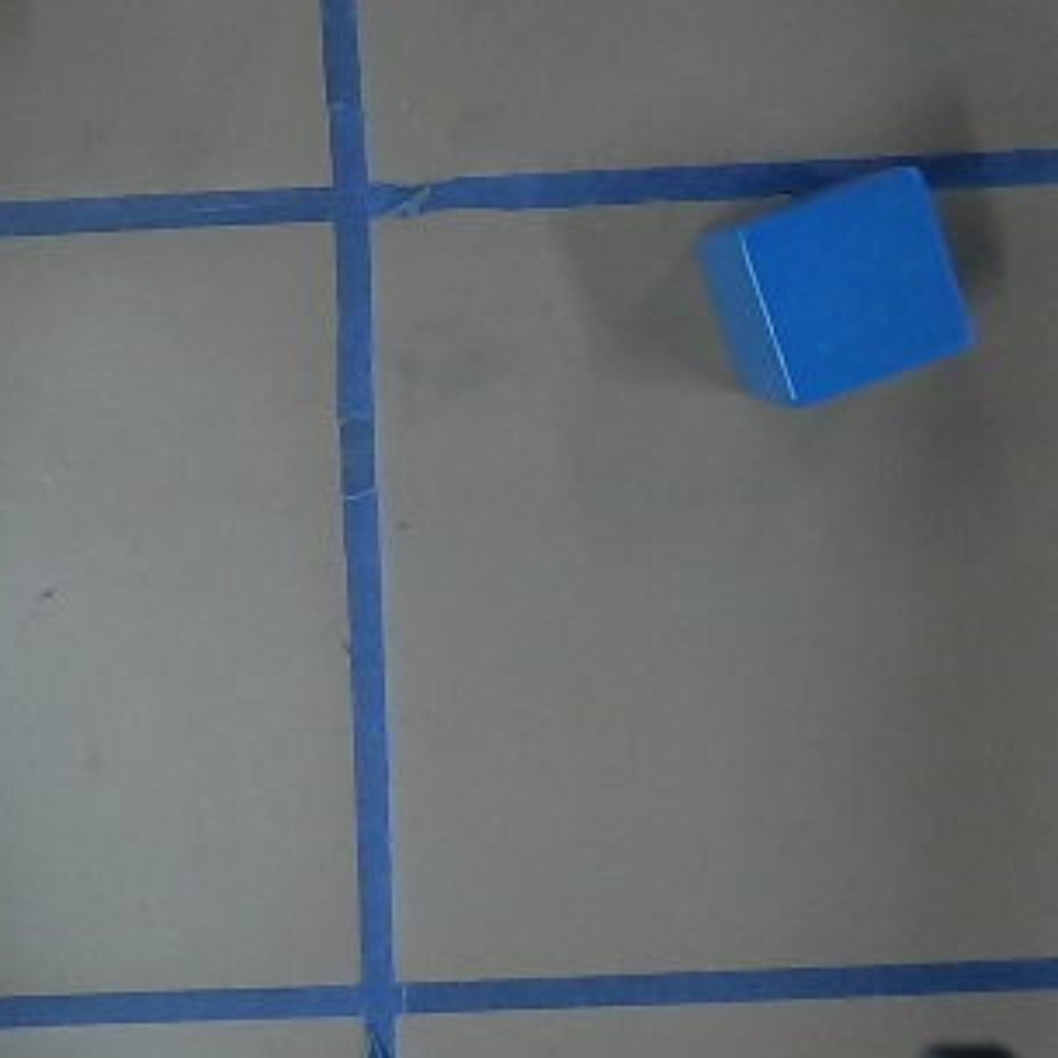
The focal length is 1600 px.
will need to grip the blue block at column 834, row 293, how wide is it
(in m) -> Around 0.062 m
